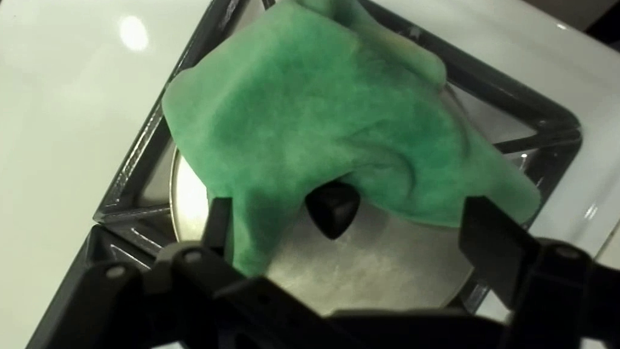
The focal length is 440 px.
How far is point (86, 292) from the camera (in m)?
0.101
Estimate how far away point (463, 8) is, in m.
0.295
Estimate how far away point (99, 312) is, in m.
0.094
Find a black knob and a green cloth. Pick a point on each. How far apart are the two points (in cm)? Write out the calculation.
Black knob: at (333, 211), depth ≈ 18.0 cm
Green cloth: at (312, 101), depth ≈ 18.0 cm
Difference across the image ≈ 4.6 cm
Depth difference = 18.0 - 18.0 = 0.0 cm
Total distance = √(difference across the image² + depth difference²) = √(4.6² + 0.0²) = 4.6 cm
